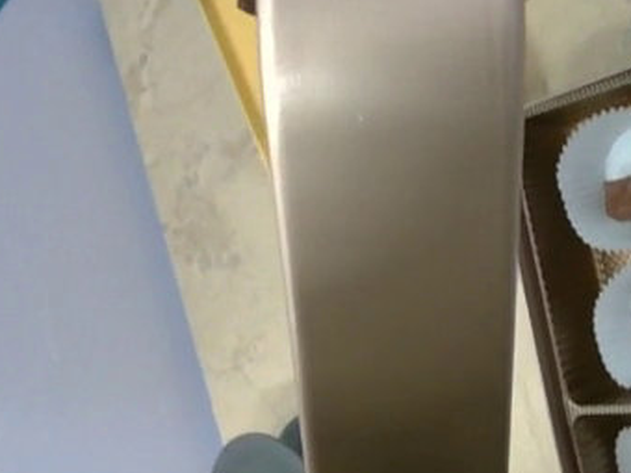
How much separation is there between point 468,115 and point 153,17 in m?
0.779

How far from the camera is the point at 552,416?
16.28 inches

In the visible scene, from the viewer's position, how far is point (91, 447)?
2.487ft

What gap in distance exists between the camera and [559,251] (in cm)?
41.0

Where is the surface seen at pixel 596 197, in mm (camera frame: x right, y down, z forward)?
(148, -21, 406)

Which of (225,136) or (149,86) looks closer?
(225,136)

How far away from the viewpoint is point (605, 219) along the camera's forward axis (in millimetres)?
405

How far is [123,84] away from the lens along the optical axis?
856mm

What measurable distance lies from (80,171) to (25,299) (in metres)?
0.143

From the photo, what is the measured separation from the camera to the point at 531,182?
0.410 metres

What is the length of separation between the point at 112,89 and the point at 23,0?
0.117 m

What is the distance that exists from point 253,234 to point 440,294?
649mm

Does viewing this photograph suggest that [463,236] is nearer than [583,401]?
Yes

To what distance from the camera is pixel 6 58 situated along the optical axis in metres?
0.829

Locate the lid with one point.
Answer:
(385, 173)

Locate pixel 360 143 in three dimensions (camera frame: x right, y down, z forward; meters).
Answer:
(0.003, -0.007, 0.058)

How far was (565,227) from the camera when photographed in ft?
1.353

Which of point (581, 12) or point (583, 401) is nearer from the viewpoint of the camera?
point (583, 401)
